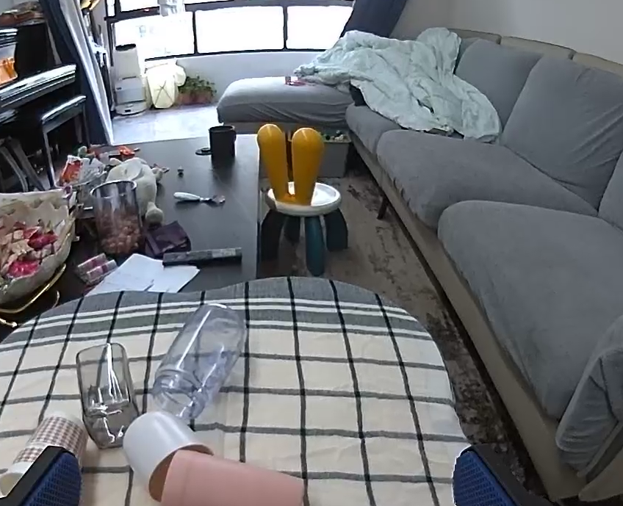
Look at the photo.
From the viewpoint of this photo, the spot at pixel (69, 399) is 43 cm away.
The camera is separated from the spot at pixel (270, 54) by 443 cm.
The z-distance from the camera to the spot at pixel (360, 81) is 229 cm.
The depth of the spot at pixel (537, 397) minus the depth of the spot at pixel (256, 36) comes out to -365 cm.
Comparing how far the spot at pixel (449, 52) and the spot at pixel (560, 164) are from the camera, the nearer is the spot at pixel (560, 164).
